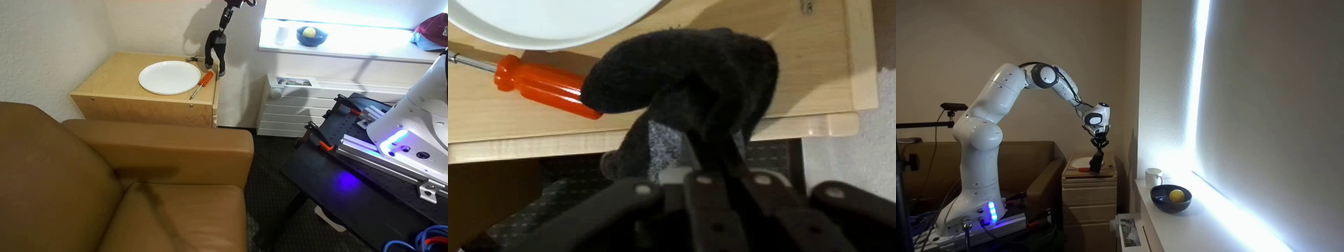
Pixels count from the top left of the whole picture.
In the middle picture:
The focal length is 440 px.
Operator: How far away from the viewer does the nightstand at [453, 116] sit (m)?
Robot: 0.342
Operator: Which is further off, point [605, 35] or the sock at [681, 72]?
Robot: point [605, 35]
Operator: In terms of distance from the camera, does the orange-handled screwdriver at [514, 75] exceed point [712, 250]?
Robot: yep
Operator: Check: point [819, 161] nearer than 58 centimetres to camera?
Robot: nope
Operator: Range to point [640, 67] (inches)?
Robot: 6.3
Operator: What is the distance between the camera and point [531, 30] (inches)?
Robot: 13.0
